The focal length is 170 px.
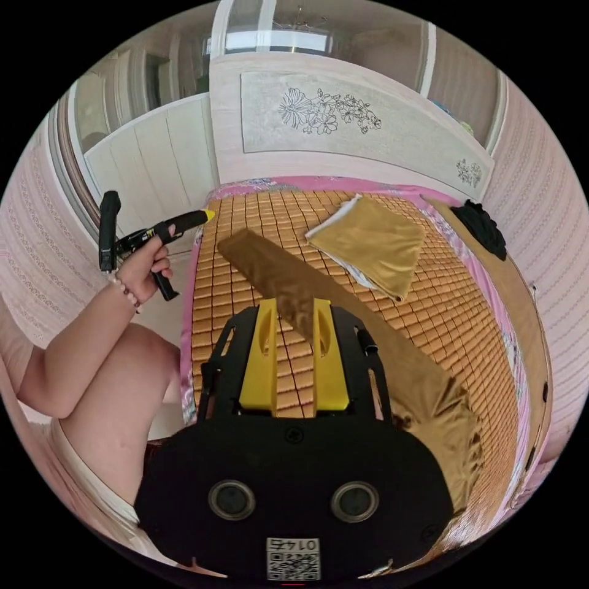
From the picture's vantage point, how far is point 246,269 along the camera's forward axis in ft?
1.093

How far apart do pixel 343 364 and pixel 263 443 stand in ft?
0.154

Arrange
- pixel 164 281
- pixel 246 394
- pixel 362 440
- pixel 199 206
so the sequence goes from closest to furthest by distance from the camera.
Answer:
pixel 362 440 < pixel 246 394 < pixel 164 281 < pixel 199 206

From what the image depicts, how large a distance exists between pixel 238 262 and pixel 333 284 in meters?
0.198

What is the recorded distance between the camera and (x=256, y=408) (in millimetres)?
57

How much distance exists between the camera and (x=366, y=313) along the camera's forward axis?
0.290m

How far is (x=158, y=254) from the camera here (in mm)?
212

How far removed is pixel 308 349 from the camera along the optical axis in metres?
0.267

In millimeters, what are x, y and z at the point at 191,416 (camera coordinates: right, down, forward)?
(-162, 182, 202)

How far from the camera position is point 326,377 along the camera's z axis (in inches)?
2.65

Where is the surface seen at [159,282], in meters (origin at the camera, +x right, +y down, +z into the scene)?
(-0.222, -0.028, 0.231)

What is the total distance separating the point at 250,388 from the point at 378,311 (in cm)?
30.0

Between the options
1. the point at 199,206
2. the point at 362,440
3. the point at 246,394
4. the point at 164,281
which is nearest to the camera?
the point at 362,440

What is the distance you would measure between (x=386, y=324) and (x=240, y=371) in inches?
11.07

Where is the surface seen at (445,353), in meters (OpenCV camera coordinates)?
(0.311, 0.112, 0.265)

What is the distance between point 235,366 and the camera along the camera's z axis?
0.234ft

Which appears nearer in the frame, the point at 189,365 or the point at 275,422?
the point at 275,422

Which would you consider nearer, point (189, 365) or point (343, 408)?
point (343, 408)

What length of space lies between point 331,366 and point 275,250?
12.73 inches

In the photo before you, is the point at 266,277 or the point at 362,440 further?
the point at 266,277

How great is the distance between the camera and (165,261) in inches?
8.92

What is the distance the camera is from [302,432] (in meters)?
0.044

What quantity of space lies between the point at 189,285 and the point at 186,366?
166mm
